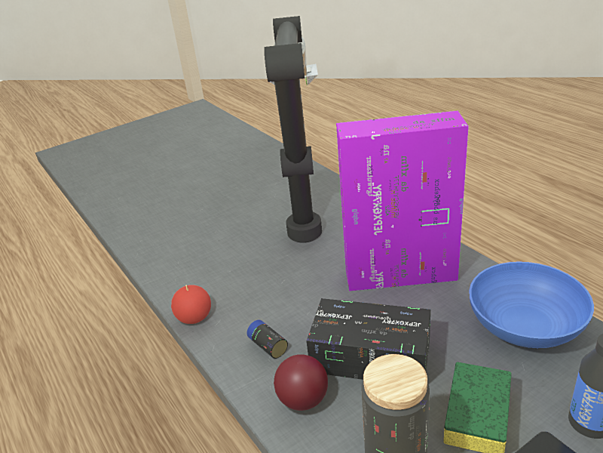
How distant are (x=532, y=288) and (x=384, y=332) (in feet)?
0.923

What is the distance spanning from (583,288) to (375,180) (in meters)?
0.347

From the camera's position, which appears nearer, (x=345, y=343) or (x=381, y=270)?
(x=345, y=343)

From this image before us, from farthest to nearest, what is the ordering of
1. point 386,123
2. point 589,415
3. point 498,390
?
1. point 386,123
2. point 498,390
3. point 589,415

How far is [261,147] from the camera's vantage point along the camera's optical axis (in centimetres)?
149.7

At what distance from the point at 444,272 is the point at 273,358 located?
322mm

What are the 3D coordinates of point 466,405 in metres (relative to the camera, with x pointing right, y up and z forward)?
(0.207, -0.225, 0.737)

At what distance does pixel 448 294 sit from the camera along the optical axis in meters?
0.964

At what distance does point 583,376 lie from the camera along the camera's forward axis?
0.689 meters

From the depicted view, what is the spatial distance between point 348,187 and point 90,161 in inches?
35.23

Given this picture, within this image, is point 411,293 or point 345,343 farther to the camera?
point 411,293

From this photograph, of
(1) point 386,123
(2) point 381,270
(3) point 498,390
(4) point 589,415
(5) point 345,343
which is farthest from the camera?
(2) point 381,270

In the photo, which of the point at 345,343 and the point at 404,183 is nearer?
the point at 345,343

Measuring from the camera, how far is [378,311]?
852 millimetres

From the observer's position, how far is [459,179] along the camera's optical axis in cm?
88.3

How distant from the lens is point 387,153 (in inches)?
33.67

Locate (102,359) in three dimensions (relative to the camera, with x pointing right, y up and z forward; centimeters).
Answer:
(-63.6, -42.3, 187.5)

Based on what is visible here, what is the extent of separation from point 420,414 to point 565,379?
284 millimetres

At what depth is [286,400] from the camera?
764 mm

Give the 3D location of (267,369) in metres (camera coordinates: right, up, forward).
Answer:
(-0.049, -0.211, 0.865)

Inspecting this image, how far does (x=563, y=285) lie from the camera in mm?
904

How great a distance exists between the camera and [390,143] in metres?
0.846

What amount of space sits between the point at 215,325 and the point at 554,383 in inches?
20.10
